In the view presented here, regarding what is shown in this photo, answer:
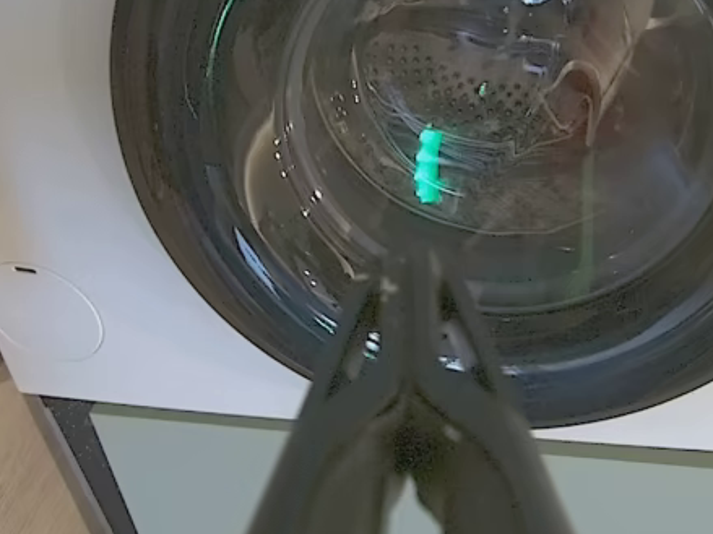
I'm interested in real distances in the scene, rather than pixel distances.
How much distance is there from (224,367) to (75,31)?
1.009 ft

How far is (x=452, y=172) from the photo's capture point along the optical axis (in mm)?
553

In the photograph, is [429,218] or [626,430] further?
[626,430]

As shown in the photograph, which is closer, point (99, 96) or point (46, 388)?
point (99, 96)

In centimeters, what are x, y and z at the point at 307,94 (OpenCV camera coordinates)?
(-3.2, -11.5, 52.6)

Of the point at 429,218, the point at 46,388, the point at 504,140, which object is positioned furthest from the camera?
the point at 46,388

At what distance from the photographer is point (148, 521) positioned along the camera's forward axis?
934mm

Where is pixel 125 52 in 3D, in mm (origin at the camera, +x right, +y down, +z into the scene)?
(-140, -131, 488)

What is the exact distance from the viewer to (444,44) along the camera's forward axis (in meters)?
0.494

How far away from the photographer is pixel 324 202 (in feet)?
1.861

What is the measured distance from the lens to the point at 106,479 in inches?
35.19

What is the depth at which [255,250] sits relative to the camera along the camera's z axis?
0.574 meters

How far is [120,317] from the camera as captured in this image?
693 millimetres

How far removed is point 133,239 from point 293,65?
20.6 centimetres

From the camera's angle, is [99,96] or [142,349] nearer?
[99,96]

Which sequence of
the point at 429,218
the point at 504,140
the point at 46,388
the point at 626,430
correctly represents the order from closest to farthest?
1. the point at 504,140
2. the point at 429,218
3. the point at 626,430
4. the point at 46,388

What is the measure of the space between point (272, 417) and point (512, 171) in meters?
0.333

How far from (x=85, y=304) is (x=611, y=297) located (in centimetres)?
42.7

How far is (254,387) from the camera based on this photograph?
0.712 meters

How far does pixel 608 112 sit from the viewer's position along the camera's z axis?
1.630 ft

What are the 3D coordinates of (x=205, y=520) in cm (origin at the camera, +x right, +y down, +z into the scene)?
(-15.9, 26.8, 90.2)

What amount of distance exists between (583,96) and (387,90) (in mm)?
129

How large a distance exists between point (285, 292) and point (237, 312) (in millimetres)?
38
